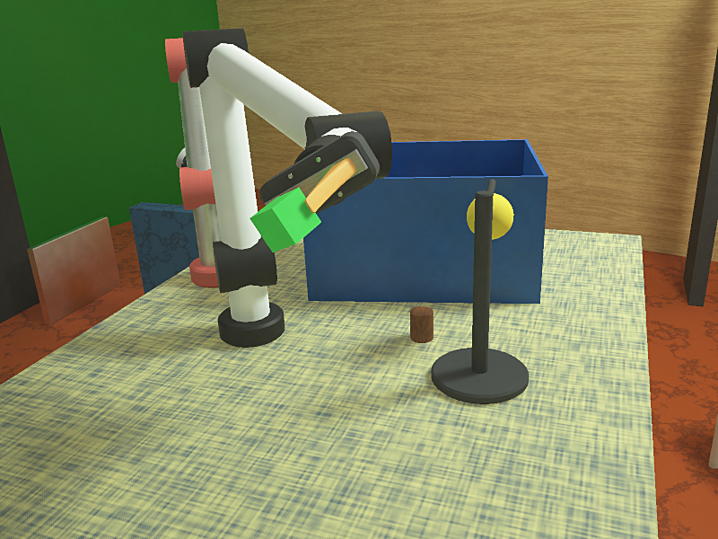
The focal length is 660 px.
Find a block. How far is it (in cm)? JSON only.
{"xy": [285, 220], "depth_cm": 53.5}
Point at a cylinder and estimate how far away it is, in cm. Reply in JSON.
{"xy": [422, 324], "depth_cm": 99.5}
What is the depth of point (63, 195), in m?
4.348
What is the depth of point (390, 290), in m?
1.144
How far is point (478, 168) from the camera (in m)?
1.341
